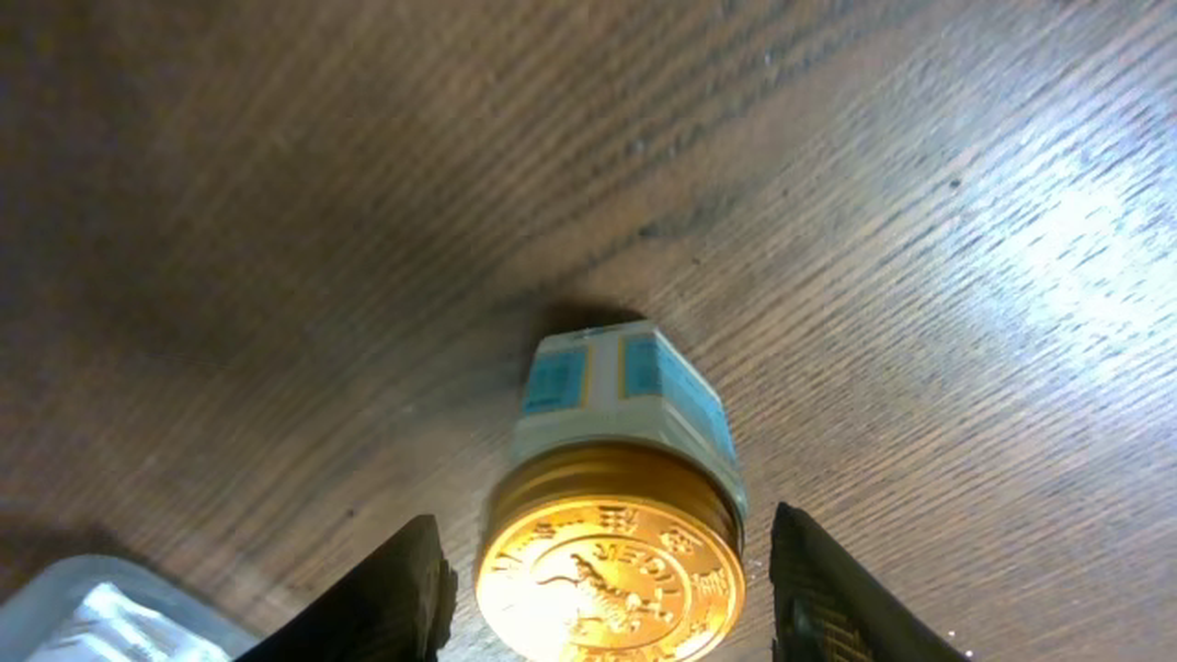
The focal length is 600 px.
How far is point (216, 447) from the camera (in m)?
0.143
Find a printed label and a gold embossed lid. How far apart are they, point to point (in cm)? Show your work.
Printed label: pixel (558, 368), depth ~ 11.4 cm
Gold embossed lid: pixel (611, 576), depth ~ 9.0 cm
Gap in the image plane ~ 3.1 cm
Depth gap = 11.4 - 9.0 = 2.4 cm
Straight-line distance = sqrt(gap in the image plane**2 + depth gap**2) = sqrt(3.1**2 + 2.4**2) = 3.9 cm
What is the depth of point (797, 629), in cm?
8.3
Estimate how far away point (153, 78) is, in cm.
10.7
